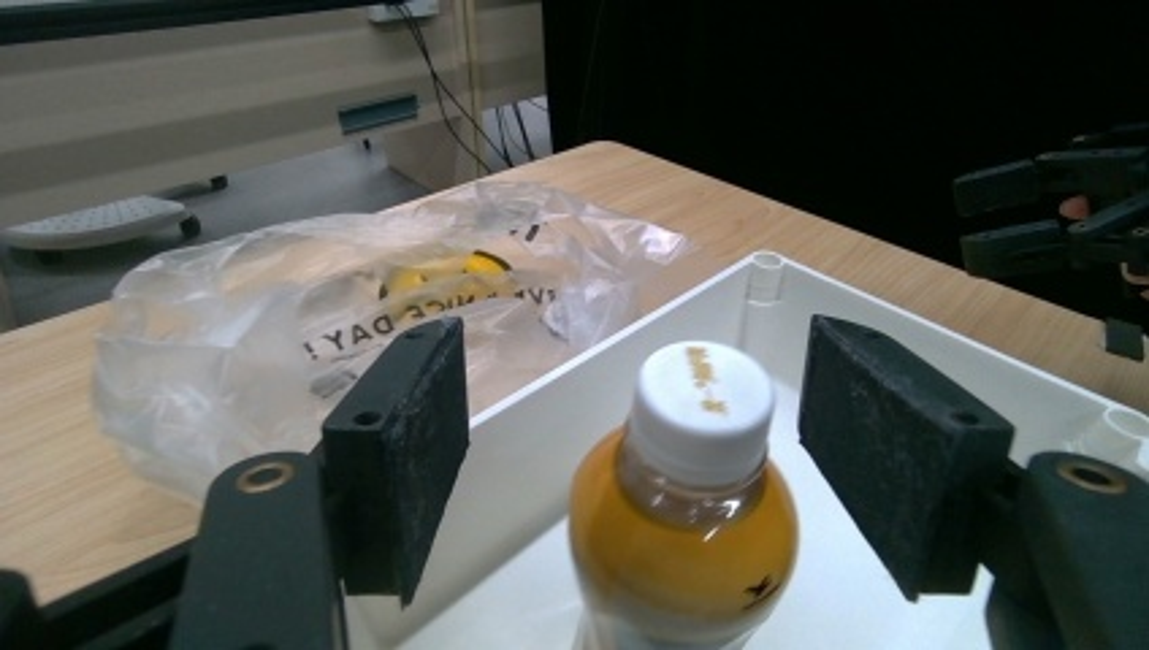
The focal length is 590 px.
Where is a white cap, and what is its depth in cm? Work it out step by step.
Location: (703, 391)
Opposite edges: (690, 482), (712, 343)
Apparent span = sqrt((712 - 690)^2 + (482 - 343)^2) = 141 px
True span ≈ 3.1 cm
Distance = focal length * true span / apparent span = 590 * 3.1 / 141 = 13.0 cm
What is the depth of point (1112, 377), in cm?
38.3
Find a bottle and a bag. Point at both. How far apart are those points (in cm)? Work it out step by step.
Bottle: at (684, 518), depth ≈ 12.7 cm
Bag: at (256, 318), depth ≈ 28.7 cm
Difference across the image ≈ 18.5 cm
Depth difference = 28.7 - 12.7 = 16.0 cm
Straight-line distance = sqrt(difference across the image^2 + depth difference^2) = sqrt(18.5^2 + 16.0^2) = 24.5 cm
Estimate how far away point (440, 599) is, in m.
0.25
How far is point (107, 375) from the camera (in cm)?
24.6
